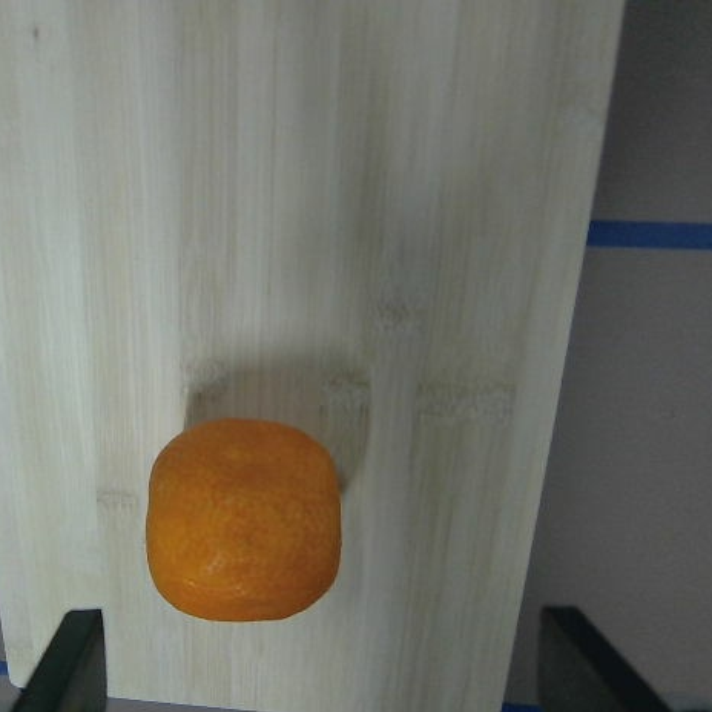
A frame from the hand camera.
Please find the distance between the orange and the gripper's fingertips. Give it in m. Round it. Digits only.
Answer: 0.06
